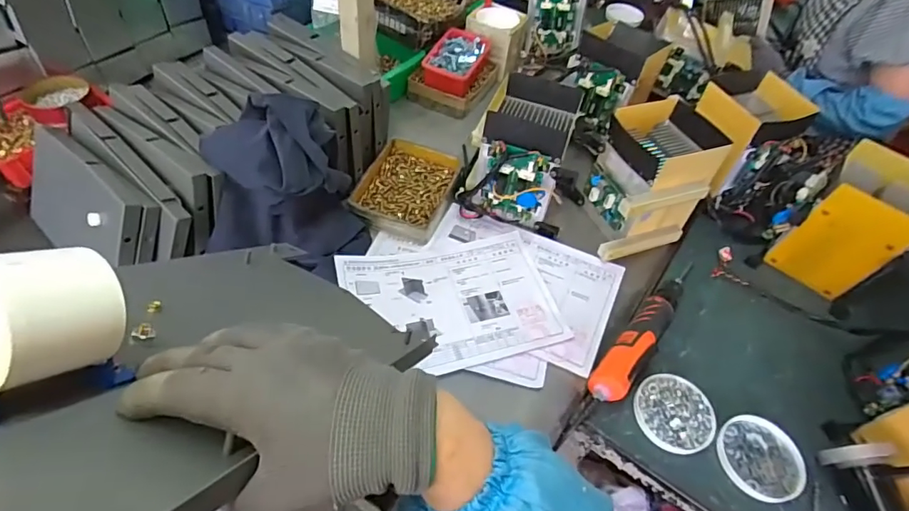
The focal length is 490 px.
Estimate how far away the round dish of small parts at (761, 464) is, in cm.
61.9
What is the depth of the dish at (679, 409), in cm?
63.7
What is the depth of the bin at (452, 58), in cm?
101.9
